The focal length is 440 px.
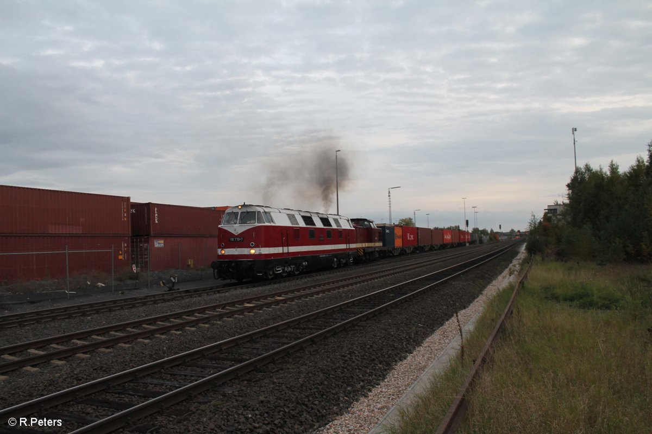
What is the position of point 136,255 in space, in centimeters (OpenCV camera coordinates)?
(-1209, 247, 2817)

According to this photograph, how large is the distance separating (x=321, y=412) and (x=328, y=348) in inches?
115

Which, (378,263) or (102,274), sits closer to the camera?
(102,274)

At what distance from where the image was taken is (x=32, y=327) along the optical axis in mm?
10797

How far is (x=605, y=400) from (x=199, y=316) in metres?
9.62

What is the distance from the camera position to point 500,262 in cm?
3553

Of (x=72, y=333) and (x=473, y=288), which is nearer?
(x=72, y=333)

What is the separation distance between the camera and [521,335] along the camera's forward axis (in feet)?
27.3

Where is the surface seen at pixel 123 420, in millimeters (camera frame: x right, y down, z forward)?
(-2274, 2286, 4957)

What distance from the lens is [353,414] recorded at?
562 cm

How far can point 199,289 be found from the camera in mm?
18828

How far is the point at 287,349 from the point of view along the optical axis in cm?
802

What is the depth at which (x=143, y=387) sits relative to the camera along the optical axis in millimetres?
6285

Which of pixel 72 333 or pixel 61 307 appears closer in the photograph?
pixel 72 333

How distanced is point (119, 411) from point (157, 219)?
24705 millimetres

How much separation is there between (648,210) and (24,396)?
87.6 feet

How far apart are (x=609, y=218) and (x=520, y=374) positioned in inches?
1229

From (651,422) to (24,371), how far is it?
28.1 ft

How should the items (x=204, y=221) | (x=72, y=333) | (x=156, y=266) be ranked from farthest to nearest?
1. (x=204, y=221)
2. (x=156, y=266)
3. (x=72, y=333)

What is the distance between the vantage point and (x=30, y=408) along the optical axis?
5230 mm

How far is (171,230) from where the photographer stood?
97.1 ft

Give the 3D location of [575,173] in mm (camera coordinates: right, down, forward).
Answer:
(25201, -4415, 44656)

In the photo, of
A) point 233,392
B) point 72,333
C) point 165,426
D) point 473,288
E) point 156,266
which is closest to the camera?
point 165,426
